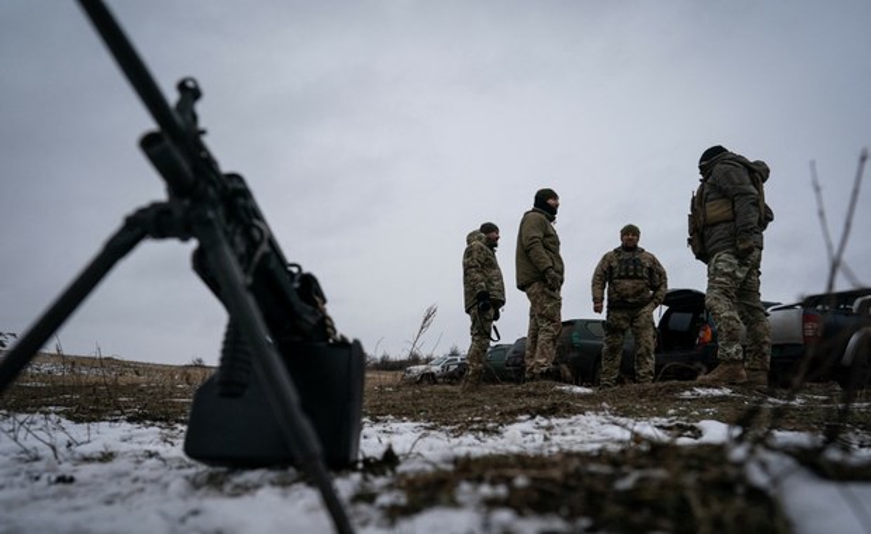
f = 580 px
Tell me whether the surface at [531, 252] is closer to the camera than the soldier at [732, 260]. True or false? False.
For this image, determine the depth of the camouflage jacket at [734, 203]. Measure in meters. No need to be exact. Approximately 4.49 meters.
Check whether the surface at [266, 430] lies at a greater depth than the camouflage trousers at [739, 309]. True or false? False.
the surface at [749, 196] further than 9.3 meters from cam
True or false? False.
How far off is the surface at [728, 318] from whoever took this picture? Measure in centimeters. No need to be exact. Its depth is about 433 centimeters.
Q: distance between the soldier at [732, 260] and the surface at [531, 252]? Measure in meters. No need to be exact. My estimate is 1.81 meters.
